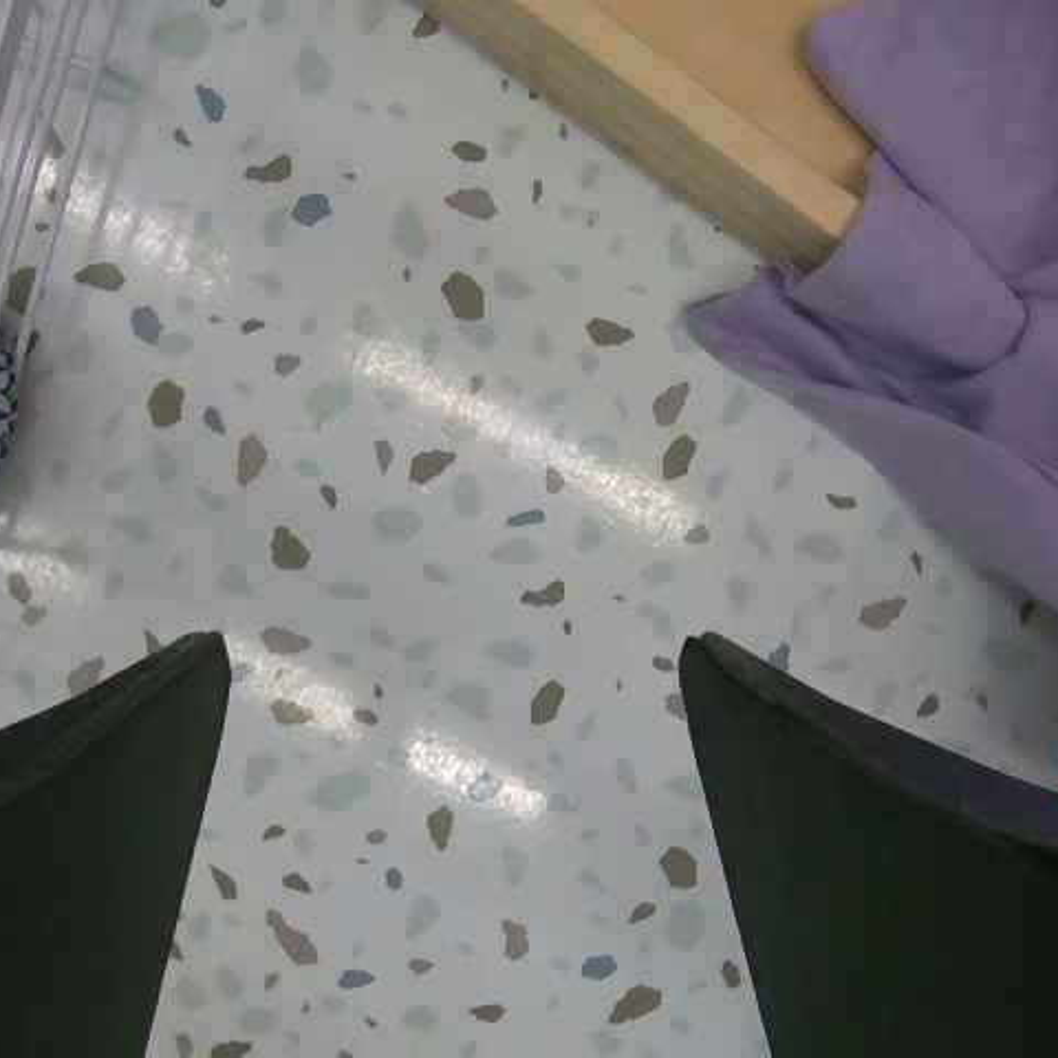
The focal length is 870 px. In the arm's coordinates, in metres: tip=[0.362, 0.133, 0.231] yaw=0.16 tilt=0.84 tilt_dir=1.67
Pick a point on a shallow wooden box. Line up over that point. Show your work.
Shallow wooden box: pixel (664, 89)
Spot straight below the gripper: (420, 562)
Offset right in the picture ≈ 0.085 m
Offset up in the picture ≈ 0.172 m
Picture right, in the arm's axes = (cos(yaw), sin(yaw)) = (cos(0.16), sin(0.16)) = (0.987, 0.159)
Picture up, in the arm's axes = (-sin(yaw), cos(yaw)) = (-0.159, 0.987)
Move = offset right * picture right + offset up * picture up = 0.085 * (0.987, 0.159) + 0.172 * (-0.159, 0.987) = (0.057, 0.183) m
New position = tip + move = (0.362, 0.133) + (0.057, 0.183) = (0.419, 0.316) m
Length of the move = sqrt(0.057^2 + 0.183^2) = 0.192 m
Already lined up (within 0.02 m)? 0.192 >= 0.02, so no
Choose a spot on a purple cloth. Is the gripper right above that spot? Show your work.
Purple cloth: pixel (966, 340)
Spot straight below the gripper: (420, 562)
Offset right in the picture ≈ 0.201 m
Offset up in the picture ≈ 0.085 m
Picture right, in the arm's axes = (cos(yaw), sin(yaw)) = (cos(0.16), sin(0.16)) = (0.987, 0.159)
Picture up, in the arm's axes = (-sin(yaw), cos(yaw)) = (-0.159, 0.987)
Move = offset right * picture right + offset up * picture up = 0.201 * (0.987, 0.159) + 0.085 * (-0.159, 0.987) = (0.185, 0.116) m
New position = tip + move = (0.362, 0.133) + (0.185, 0.116) = (0.547, 0.249) m
Length of the move = sqrt(0.185^2 + 0.116^2) = 0.218 m
Lined up (within 0.02 m)? 0.218 >= 0.02, so no
